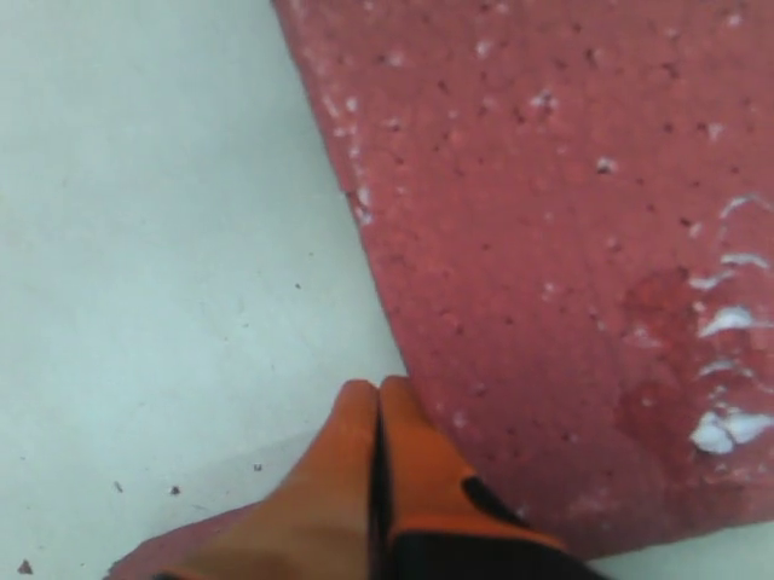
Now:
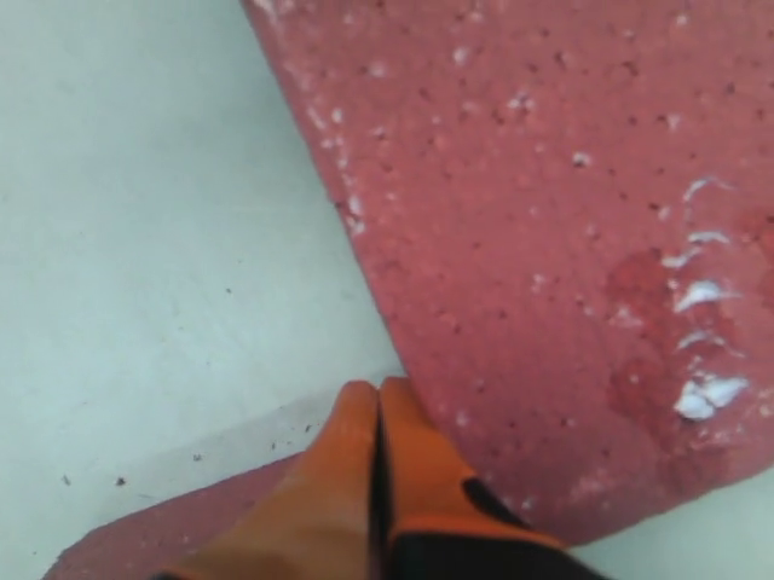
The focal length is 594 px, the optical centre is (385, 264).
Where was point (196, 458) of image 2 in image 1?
[256, 468]
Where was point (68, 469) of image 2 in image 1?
[120, 475]
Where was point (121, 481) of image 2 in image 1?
[175, 490]
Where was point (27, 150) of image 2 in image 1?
[83, 129]
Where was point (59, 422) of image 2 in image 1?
[112, 425]
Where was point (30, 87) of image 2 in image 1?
[88, 60]
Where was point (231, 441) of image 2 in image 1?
[294, 451]
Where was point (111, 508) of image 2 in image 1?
[165, 518]
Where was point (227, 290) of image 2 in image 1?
[294, 285]
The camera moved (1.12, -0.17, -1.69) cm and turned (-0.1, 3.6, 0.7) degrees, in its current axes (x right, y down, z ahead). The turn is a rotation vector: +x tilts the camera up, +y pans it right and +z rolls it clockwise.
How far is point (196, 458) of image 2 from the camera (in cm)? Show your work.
Same point in image 1: (256, 468)
Lens distortion: small
With the camera's turn undone = (256, 468) rotated by (0.1, -3.6, -0.7) degrees = (219, 472)
Disparity in x = 219 - 196 = 23 px
Pixels from centre = 219 - 385 = -166 px
Depth = (focal length × move right - pixels from centre × move ahead) / disparity = (594 × 1.12 - (-166) × (-1.69)) / 23 = (665.28 - 280.54) / 23 = 384.74 / 23 = 16.7 cm
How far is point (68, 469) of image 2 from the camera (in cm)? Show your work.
Same point in image 1: (120, 475)
Lens distortion: small
With the camera's turn undone = (120, 475) rotated by (0.1, -3.6, -0.7) degrees = (77, 484)
Disparity in y = 484 - 469 = 15 px
Pixels from centre = 484 - 264 = 220 px
Depth = (focal length × move down - pixels from centre × move ahead) / disparity = (594 × (-0.17) - 220 × (-1.69)) / 15 = (-100.98 - (-371.8)) / 15 = 270.82 / 15 = 18.1 cm
